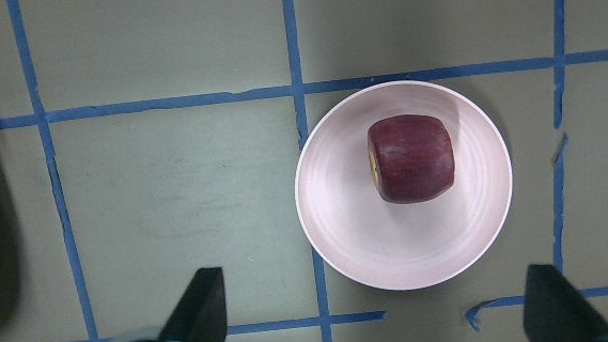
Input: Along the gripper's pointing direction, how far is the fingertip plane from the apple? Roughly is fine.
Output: 246 mm
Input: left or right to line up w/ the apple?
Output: right
